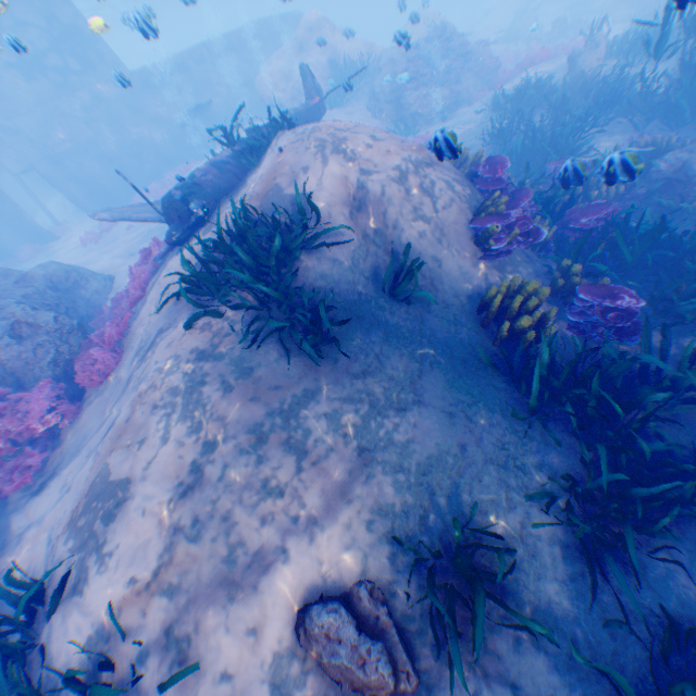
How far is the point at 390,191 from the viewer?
6.49m

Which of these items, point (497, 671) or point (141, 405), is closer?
point (497, 671)

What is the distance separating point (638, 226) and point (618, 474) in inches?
216

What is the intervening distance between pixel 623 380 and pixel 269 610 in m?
5.99

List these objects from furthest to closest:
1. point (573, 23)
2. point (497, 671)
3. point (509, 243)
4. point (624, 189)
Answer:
point (573, 23) > point (624, 189) > point (509, 243) > point (497, 671)

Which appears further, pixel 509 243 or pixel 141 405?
pixel 509 243

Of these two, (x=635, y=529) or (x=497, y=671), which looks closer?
(x=497, y=671)

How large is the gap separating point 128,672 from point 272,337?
14.1 ft

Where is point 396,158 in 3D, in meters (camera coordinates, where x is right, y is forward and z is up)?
(0.96, 6.88, 3.75)

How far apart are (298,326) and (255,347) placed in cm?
81

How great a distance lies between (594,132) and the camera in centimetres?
1162

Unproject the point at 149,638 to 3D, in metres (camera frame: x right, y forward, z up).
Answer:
(-2.17, 3.80, -3.18)

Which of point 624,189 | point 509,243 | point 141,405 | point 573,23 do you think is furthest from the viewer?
point 573,23

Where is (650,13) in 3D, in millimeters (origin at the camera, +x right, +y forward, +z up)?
(18141, 20844, 20030)

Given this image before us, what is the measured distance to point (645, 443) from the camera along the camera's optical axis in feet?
14.8

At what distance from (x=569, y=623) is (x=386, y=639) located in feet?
6.52

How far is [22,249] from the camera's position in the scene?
2050 centimetres

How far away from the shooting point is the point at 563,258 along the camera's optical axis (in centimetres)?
690

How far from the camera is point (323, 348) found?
5801 millimetres

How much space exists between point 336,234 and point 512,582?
578cm

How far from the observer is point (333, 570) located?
4000mm

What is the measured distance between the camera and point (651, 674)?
3133 millimetres

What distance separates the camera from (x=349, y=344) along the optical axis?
589 cm
